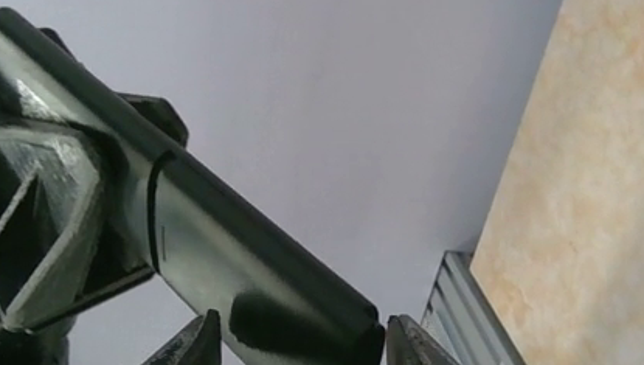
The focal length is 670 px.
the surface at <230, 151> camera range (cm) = 65.9
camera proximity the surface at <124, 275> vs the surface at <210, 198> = surface at <210, 198>
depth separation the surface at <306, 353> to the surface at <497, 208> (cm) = 52.5
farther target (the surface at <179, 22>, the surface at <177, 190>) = surface at <179, 22>
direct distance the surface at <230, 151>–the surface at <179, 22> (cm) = 13.1
